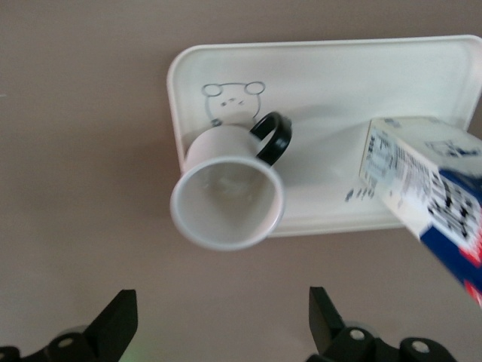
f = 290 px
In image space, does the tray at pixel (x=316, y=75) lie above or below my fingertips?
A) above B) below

A) above

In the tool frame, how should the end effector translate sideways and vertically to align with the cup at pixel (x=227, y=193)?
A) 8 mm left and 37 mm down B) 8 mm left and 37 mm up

B) 8 mm left and 37 mm up

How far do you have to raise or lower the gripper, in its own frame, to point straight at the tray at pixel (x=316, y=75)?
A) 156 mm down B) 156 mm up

B) 156 mm up

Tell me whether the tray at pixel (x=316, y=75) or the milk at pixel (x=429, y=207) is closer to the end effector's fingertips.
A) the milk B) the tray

A) the milk

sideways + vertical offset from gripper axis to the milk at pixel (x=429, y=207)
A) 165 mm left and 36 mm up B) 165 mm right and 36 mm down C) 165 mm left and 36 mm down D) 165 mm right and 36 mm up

D) 165 mm right and 36 mm up

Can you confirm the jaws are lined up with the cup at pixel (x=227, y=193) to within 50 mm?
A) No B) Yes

B) Yes

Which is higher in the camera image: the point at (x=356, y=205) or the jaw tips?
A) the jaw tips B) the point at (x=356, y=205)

B) the point at (x=356, y=205)

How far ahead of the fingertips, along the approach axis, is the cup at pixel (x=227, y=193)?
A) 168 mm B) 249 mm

A) 168 mm

